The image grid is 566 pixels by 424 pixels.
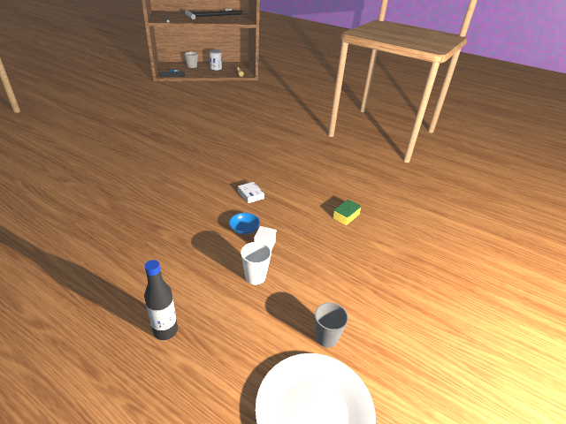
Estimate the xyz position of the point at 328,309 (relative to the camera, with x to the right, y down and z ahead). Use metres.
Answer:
(0.113, 0.243, 0.956)

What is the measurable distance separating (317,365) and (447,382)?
12.14 inches

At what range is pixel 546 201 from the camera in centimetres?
152.5

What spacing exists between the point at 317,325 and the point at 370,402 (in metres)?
0.196

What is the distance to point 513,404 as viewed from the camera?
2.840ft

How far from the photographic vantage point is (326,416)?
81.5 cm

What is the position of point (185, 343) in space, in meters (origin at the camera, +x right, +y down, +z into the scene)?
(-0.237, 0.319, 0.934)

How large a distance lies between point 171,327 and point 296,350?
30.8 centimetres

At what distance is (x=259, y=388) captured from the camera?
0.832 m

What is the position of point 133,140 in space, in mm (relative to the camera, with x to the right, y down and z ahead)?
(-662, -320, 1709)

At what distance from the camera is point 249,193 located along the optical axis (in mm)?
1402

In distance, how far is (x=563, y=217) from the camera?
1.447m

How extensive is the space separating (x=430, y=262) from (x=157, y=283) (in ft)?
2.704

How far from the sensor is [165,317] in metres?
0.890

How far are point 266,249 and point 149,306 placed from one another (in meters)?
0.353

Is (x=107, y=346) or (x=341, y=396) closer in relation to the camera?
(x=341, y=396)

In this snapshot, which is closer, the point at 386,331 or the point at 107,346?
the point at 107,346

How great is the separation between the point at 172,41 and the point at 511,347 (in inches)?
95.65

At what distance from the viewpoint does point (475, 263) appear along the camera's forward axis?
121.9 centimetres

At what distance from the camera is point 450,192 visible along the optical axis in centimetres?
153.7
